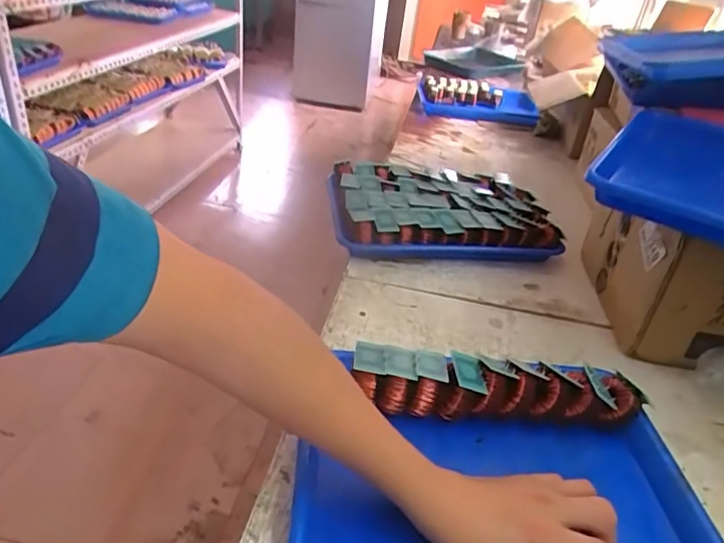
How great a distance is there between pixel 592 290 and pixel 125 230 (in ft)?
2.113

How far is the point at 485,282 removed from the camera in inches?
29.94

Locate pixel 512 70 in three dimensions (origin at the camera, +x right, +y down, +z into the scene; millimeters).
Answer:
(594, -792, 2195)

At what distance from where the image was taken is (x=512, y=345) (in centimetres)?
65.7

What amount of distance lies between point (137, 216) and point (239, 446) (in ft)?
3.823

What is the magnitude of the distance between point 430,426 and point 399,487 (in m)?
0.129

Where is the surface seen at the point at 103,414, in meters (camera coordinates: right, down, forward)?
(-0.663, 0.367, 1.432)

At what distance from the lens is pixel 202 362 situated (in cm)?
38.3

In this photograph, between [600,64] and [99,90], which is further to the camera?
[99,90]

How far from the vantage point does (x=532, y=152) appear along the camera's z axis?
140.1cm

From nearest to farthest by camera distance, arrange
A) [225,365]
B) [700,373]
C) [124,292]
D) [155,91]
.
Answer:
[124,292]
[225,365]
[700,373]
[155,91]

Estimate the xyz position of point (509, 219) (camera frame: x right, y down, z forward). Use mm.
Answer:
(219, -76, 825)

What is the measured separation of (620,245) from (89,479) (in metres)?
1.222

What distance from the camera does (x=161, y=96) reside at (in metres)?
2.265

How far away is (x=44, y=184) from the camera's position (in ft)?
0.884

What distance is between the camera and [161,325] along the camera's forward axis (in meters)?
0.373

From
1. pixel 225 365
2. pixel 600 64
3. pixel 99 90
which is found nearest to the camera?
pixel 225 365

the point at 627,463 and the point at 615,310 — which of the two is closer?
the point at 627,463

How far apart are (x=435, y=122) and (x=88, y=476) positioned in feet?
3.916

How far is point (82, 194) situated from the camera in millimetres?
295

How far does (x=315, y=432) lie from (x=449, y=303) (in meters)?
0.361

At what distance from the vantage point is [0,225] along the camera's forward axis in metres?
0.253

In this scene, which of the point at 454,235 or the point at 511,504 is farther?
the point at 454,235
